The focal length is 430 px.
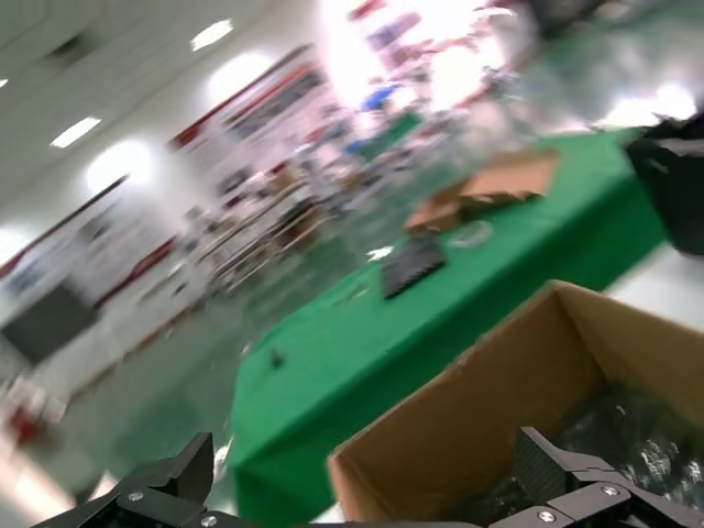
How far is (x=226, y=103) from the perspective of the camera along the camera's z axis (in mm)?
7234

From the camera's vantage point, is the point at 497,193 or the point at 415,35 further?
the point at 415,35

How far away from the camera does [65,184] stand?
22.901 ft

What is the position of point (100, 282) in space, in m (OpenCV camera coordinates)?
(-4.248, 0.341, 7.325)

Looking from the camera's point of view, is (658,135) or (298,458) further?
(298,458)

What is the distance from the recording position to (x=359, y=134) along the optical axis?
23.311 feet

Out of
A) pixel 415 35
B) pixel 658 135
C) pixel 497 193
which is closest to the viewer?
pixel 658 135

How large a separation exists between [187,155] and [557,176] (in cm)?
722.3

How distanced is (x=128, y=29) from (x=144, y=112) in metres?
1.895

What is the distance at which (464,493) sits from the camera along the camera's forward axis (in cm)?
37.6

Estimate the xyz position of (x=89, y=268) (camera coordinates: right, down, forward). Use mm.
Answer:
(-4398, 115, 7258)

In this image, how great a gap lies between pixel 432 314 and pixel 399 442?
0.505 meters

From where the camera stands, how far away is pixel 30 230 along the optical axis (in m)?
6.981

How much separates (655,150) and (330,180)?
22.320 ft

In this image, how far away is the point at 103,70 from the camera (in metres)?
5.775

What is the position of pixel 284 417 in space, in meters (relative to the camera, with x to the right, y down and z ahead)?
(-0.129, 0.310, 0.860)

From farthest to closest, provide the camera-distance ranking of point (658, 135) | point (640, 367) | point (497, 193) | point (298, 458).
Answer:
point (497, 193)
point (298, 458)
point (658, 135)
point (640, 367)

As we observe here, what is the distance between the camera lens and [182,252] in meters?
7.491

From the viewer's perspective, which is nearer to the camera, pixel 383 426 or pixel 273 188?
pixel 383 426

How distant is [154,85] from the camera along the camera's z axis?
6993mm

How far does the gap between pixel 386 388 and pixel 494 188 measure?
1.880 feet

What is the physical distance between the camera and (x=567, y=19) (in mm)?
6760

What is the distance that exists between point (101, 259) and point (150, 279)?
0.849 m
